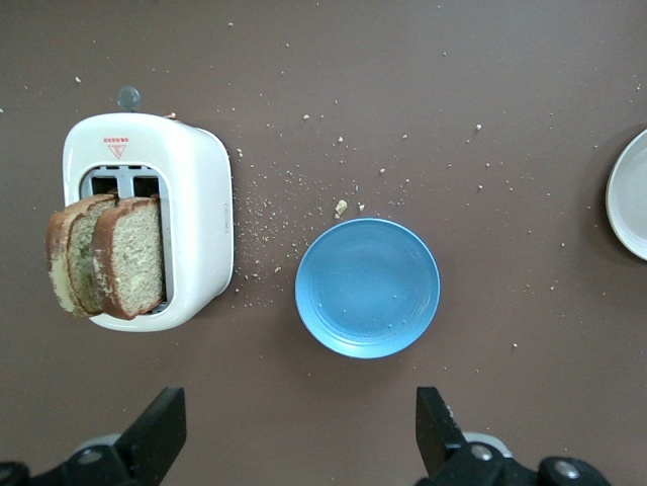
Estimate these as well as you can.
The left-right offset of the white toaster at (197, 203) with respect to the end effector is 0.12 m to the left.
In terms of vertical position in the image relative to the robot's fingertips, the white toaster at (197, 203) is further up.
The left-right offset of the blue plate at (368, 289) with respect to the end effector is 0.07 m to the right.
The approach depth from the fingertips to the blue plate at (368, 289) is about 0.39 m.
